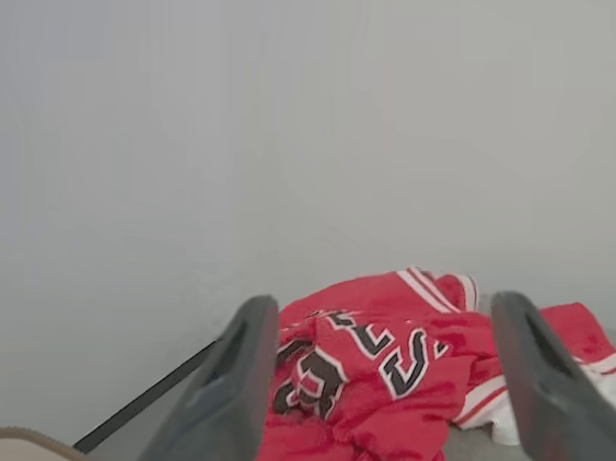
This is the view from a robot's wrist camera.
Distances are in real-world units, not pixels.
Between pixel (529, 414) and pixel (391, 295), how far is it?
33.3 centimetres
I need the actual distance from pixel (534, 84) to pixel (154, 252), not the on-screen one.
54.8 centimetres
how far away is pixel (154, 252) from the camera in this shot
79.0 centimetres
